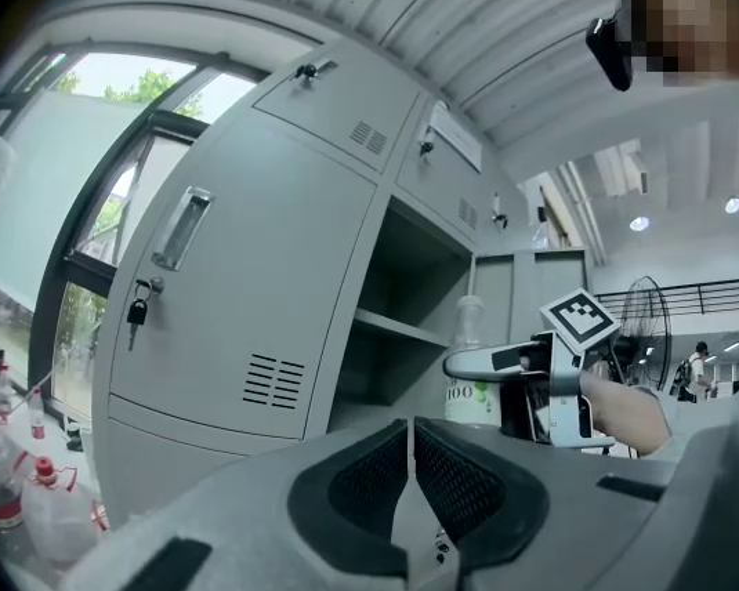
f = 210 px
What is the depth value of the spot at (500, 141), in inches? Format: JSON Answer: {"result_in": 52.4}
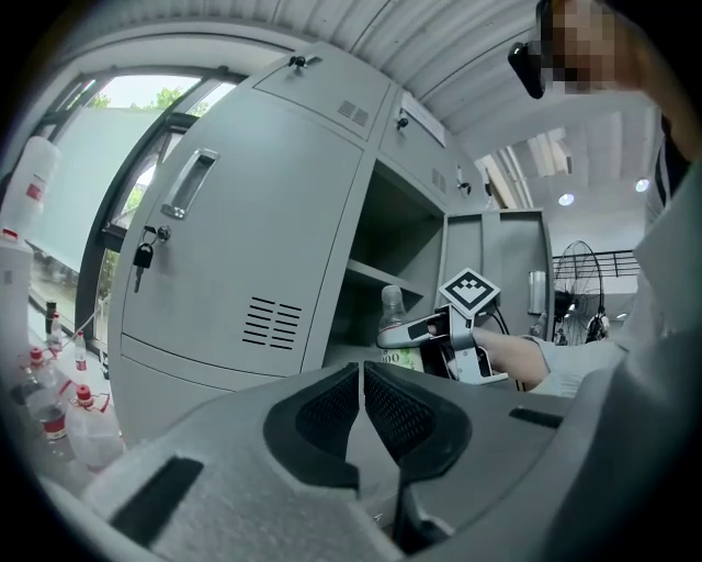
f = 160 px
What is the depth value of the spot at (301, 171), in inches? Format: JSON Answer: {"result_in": 8.7}
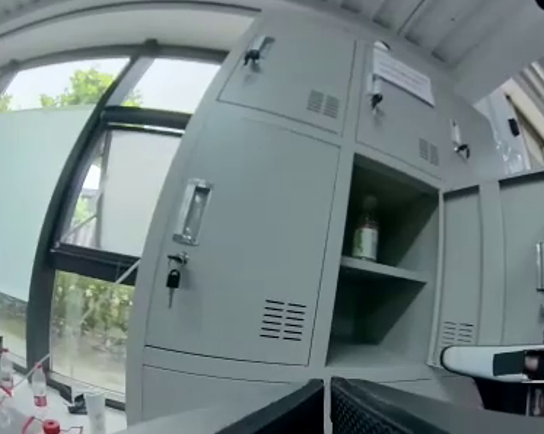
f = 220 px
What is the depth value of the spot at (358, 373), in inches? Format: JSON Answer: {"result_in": 11.7}
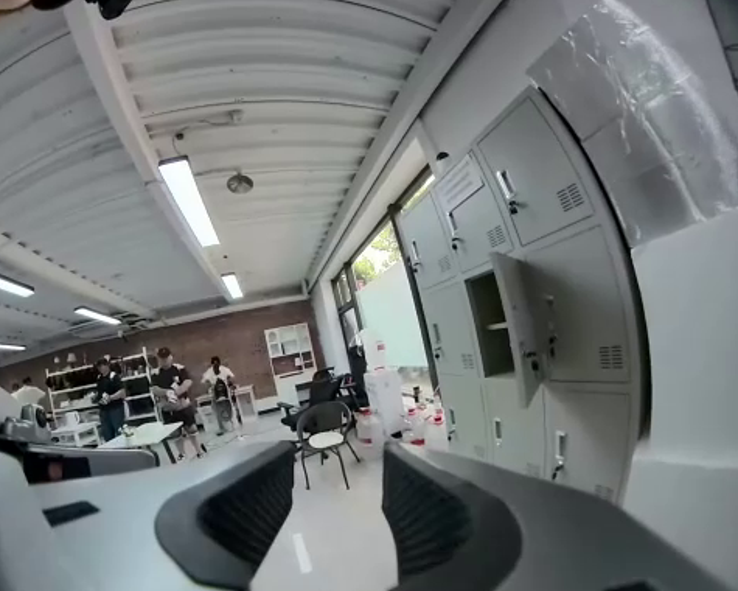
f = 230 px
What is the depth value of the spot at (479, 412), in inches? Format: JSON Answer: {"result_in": 37.4}
